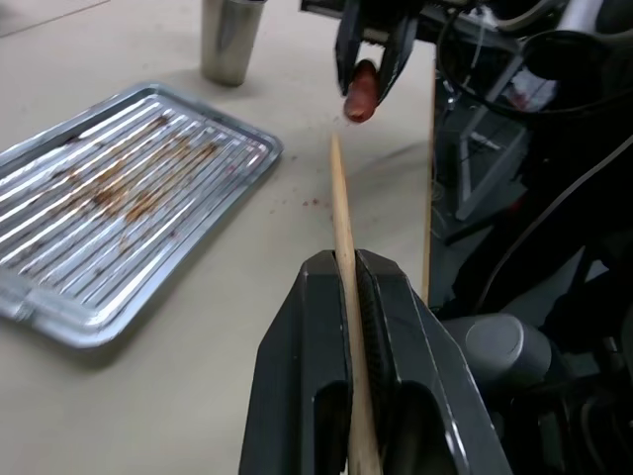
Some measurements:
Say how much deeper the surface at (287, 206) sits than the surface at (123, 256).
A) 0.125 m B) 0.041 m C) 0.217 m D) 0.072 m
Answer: D)
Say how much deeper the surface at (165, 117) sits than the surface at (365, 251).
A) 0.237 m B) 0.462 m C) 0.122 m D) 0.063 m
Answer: A)
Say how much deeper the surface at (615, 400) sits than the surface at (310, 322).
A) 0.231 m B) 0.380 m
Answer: A)
